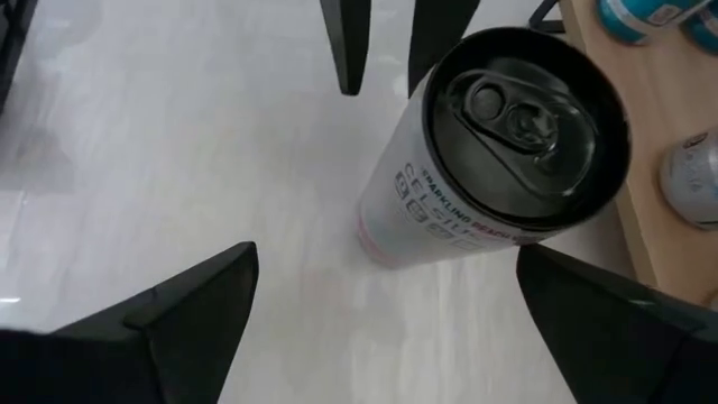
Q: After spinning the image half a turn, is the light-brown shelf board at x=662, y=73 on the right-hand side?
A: no
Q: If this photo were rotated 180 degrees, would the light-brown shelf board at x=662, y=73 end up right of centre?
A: no
